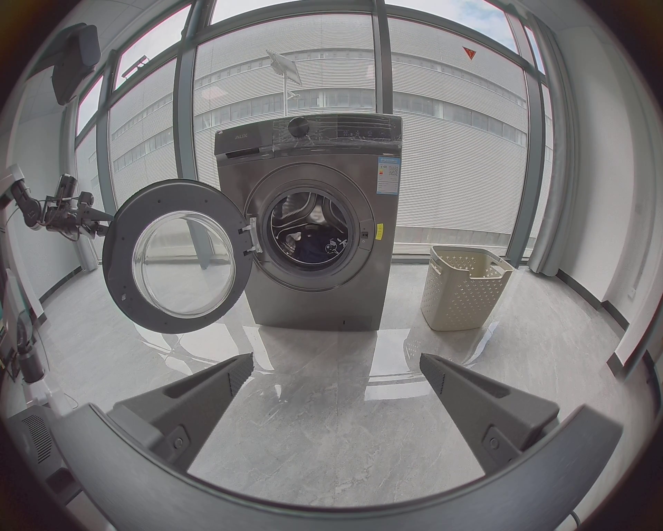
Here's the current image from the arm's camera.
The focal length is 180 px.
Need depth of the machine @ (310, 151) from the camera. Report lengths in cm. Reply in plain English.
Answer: Estimated at 46.5 cm.
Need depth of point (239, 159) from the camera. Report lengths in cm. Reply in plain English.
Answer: Estimated at 47.9 cm.
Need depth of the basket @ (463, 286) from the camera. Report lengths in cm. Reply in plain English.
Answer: Estimated at 63.1 cm.
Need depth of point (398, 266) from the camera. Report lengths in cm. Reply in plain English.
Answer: Estimated at 137.1 cm.
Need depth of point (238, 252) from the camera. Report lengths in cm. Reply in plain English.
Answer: Estimated at 54.7 cm.
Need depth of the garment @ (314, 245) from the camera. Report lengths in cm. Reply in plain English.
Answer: Estimated at 67.3 cm.
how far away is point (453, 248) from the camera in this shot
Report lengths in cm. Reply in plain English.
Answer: Depth: 81.9 cm.
